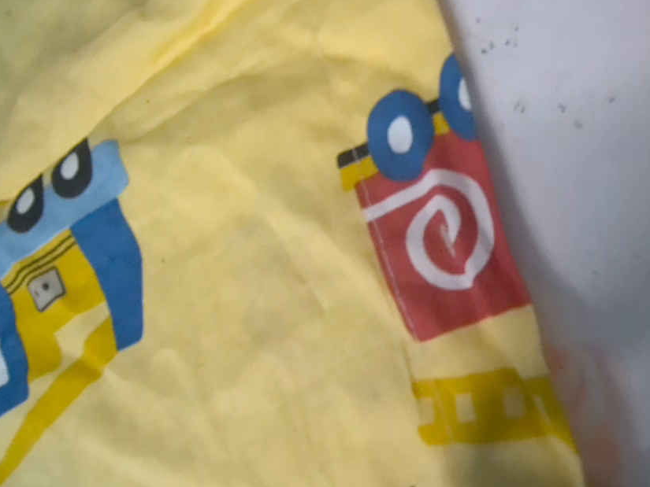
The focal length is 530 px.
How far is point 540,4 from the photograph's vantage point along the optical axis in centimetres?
9.7

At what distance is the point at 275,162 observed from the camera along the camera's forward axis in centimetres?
14.3

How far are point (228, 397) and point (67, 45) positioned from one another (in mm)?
118

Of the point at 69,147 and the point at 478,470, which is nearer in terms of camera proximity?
the point at 478,470

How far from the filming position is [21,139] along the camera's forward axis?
21.3 centimetres

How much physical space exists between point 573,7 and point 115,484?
0.564 feet

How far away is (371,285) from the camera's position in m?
0.124

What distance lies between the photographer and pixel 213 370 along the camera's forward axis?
0.157 m

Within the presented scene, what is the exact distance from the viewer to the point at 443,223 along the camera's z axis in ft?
0.364

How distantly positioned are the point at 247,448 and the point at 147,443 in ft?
0.122

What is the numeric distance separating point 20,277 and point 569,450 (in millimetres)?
183

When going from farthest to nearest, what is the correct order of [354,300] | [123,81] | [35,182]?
[35,182] > [123,81] > [354,300]

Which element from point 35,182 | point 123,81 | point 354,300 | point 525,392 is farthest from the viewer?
point 35,182

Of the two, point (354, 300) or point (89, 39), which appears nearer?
point (354, 300)

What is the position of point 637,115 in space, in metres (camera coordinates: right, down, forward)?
(0.056, -0.022, 0.085)

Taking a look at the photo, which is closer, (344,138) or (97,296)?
(344,138)

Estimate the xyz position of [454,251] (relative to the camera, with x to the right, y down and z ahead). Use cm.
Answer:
(2.7, 0.2, 10.9)

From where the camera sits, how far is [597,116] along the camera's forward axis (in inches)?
3.53

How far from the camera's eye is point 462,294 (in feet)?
0.352

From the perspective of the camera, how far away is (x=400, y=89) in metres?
0.118

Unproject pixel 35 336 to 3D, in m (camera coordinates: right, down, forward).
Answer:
(-0.085, 0.026, 0.206)

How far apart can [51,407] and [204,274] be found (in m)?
0.072

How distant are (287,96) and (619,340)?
9.5 cm
